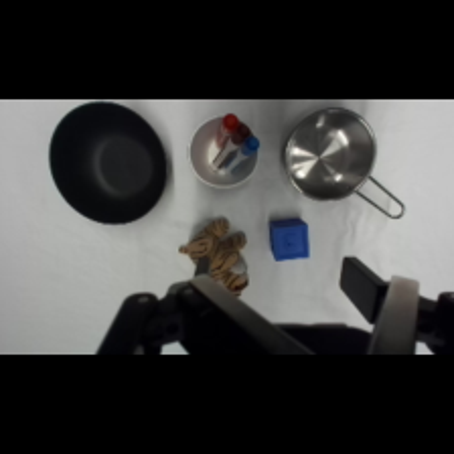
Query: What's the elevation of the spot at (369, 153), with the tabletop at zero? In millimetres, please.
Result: Its height is 44mm.
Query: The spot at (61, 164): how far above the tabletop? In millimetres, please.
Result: It's 42mm up.
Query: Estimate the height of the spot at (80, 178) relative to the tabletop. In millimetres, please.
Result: Its height is 22mm.
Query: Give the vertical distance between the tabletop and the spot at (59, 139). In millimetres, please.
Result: Its height is 48mm.
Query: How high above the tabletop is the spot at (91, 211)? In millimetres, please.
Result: It's 46mm up.
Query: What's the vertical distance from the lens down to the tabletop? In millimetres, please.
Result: It's 442mm up.
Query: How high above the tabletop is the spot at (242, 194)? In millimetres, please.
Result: It's 0mm up.
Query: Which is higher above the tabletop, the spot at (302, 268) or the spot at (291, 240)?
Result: The spot at (291, 240) is higher.
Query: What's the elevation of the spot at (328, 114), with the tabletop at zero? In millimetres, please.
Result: Its height is 24mm.
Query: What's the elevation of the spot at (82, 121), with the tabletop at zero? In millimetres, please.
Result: It's 34mm up.
